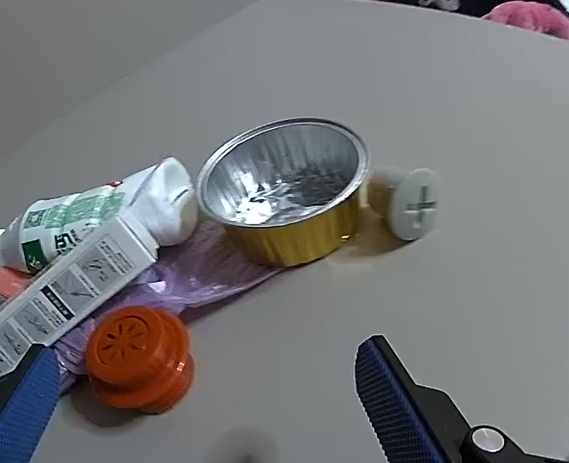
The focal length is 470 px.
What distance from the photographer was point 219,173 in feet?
0.76

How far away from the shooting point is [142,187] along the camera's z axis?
0.21 meters

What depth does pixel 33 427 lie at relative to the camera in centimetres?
8.6

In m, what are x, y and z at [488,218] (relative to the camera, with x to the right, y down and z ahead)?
(0.097, -0.006, 0.204)

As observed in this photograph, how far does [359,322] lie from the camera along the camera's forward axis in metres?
0.19

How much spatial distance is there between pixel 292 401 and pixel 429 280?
76 mm

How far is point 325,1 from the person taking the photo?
18.50 inches

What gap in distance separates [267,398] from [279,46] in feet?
1.09

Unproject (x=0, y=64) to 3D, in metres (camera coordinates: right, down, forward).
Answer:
(-0.276, -0.169, 0.376)

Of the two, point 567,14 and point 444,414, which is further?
point 567,14

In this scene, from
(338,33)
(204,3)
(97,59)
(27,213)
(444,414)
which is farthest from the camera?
(204,3)

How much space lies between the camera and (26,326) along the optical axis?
7.02 inches

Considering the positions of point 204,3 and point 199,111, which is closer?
point 199,111

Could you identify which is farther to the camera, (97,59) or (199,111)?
(97,59)

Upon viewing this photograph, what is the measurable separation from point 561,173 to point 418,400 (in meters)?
0.18

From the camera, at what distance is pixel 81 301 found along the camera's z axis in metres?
0.18

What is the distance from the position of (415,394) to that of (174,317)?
11.1 centimetres

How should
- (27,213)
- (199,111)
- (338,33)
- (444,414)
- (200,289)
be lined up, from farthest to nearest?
1. (338,33)
2. (199,111)
3. (27,213)
4. (200,289)
5. (444,414)

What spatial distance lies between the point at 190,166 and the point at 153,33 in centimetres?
25.9

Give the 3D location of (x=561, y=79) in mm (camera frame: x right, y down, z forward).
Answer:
(193, -100, 263)

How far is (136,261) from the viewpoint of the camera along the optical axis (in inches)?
7.37

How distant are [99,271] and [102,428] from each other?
0.228ft

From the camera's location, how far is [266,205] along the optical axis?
9.40 inches
